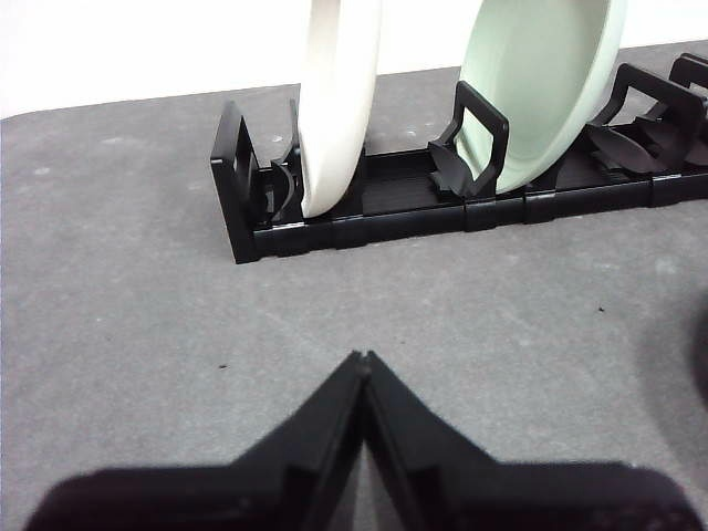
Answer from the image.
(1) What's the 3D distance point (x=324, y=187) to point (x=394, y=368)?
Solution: roughly 119mm
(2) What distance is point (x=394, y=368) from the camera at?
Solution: roughly 270mm
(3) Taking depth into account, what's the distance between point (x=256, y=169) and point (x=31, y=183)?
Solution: roughly 248mm
